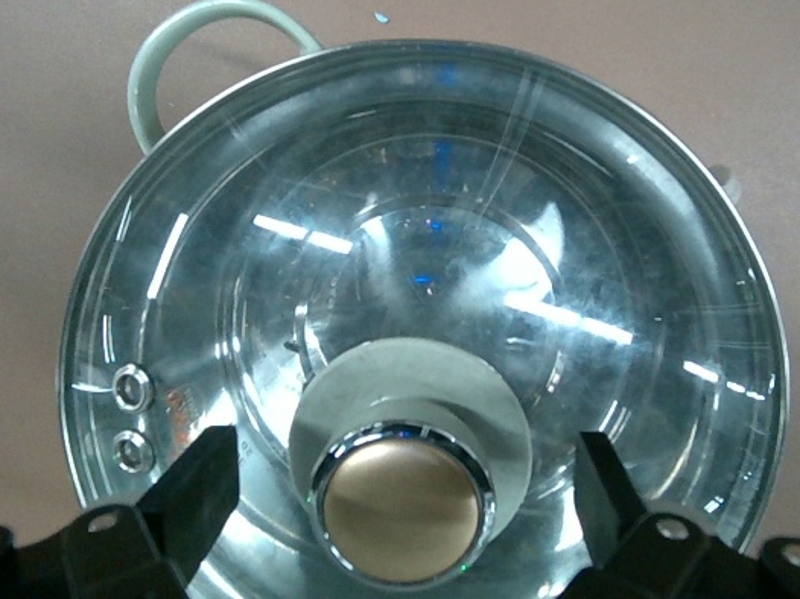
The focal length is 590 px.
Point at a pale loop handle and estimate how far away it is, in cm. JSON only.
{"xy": [178, 26], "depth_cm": 19.2}
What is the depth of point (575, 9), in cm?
30.5
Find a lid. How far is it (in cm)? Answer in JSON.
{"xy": [409, 234], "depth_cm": 20.5}
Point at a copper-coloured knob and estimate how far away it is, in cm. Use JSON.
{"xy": [405, 505], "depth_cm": 13.7}
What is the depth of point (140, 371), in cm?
19.7
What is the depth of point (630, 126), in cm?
17.6
